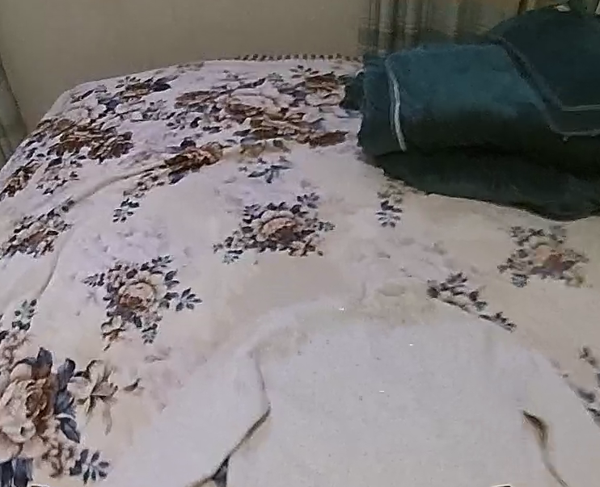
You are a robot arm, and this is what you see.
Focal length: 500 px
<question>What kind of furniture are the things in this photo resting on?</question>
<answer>A bed</answer>
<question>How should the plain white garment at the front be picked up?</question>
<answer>Pinch the fabric gently and lift it slowly, taking care not to grab the cover beneath it.</answer>
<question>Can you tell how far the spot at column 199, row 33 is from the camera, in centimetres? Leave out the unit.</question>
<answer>178.2</answer>
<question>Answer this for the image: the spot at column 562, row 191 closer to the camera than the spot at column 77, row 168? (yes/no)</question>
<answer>yes</answer>
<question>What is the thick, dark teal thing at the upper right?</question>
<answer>A folded blanket or towel</answer>
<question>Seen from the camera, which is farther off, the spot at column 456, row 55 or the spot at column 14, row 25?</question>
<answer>spot at column 14, row 25</answer>
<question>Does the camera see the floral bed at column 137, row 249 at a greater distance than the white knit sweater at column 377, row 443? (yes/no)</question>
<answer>yes</answer>
